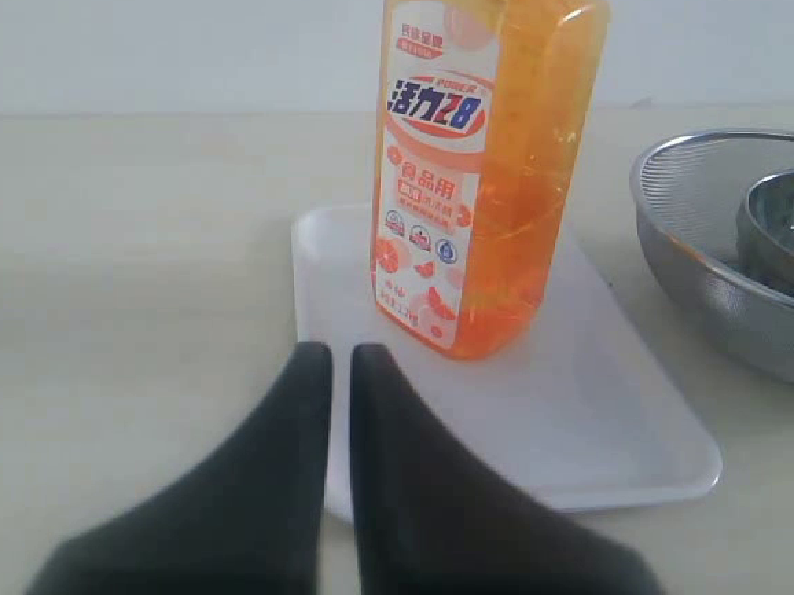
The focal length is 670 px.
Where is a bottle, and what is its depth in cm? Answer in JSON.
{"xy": [493, 30], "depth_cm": 27.5}
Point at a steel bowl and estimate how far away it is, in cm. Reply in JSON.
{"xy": [691, 182], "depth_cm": 45.1}
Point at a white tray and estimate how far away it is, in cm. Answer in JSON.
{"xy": [576, 415], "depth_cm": 35.1}
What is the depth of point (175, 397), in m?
0.359
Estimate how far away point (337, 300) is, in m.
0.425
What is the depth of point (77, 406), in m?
0.354
